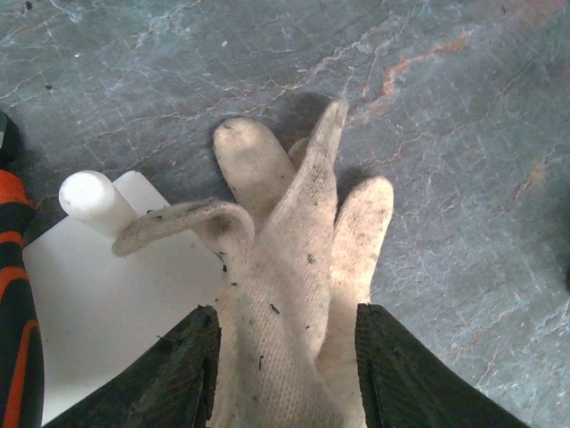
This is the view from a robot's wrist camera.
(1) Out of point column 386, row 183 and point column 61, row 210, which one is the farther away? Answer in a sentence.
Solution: Point column 386, row 183, it's more distant.
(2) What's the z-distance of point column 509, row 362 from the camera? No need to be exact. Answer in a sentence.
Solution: Its depth is about 19 centimeters.
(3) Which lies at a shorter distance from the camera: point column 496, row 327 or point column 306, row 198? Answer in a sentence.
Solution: The closer one is point column 306, row 198.
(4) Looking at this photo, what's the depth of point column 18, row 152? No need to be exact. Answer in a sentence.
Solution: The camera is 16 centimeters from point column 18, row 152.
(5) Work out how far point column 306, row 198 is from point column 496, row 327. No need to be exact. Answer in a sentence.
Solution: That's roughly 13 centimeters.
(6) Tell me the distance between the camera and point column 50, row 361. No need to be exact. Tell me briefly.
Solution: 13 centimeters or so.
